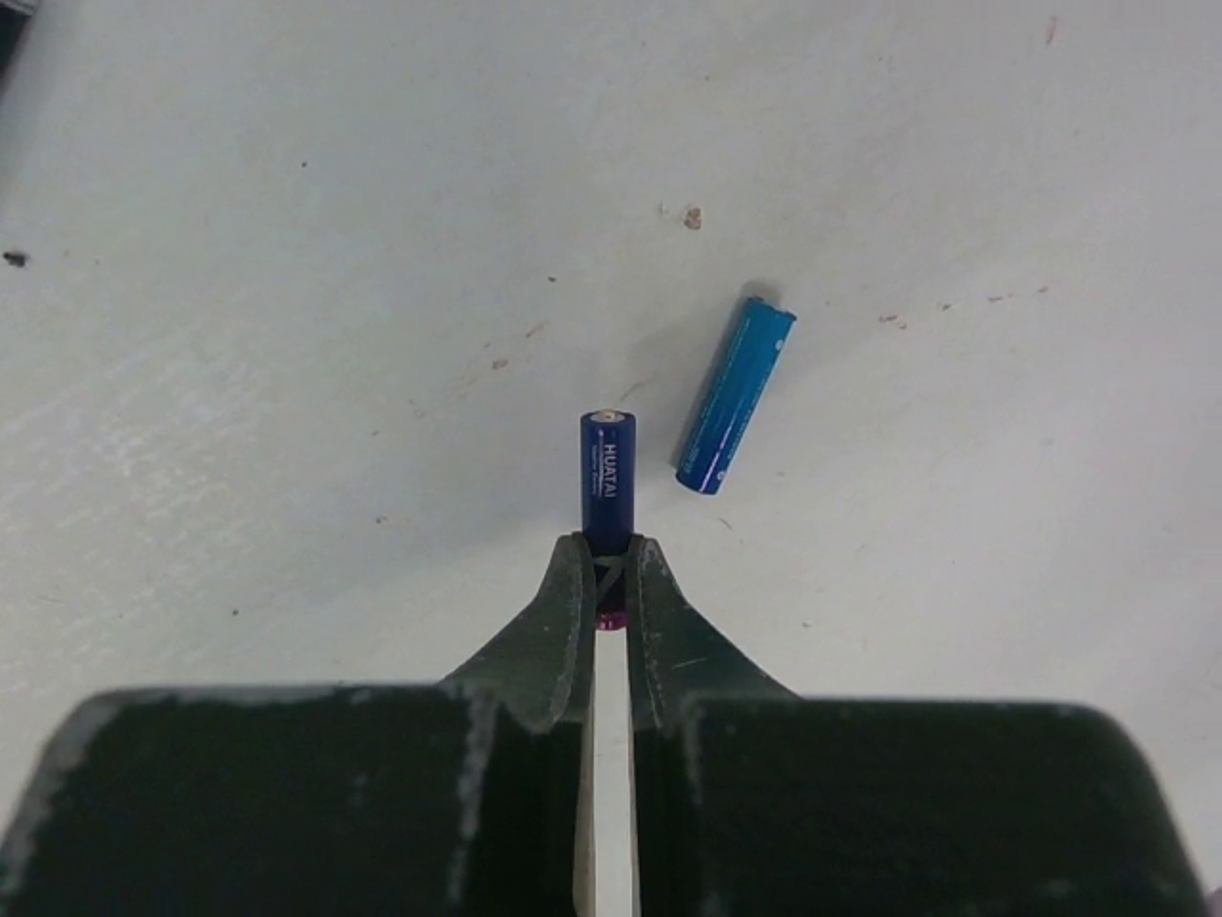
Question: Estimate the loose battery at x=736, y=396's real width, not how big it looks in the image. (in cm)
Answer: 1.1cm

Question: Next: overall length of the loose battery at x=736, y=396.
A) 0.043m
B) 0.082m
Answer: A) 0.043m

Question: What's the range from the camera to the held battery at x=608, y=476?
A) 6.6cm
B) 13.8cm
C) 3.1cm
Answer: B) 13.8cm

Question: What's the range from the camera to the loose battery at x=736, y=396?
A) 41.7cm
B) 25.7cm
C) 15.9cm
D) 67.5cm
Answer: C) 15.9cm

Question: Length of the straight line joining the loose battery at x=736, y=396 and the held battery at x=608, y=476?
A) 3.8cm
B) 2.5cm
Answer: A) 3.8cm

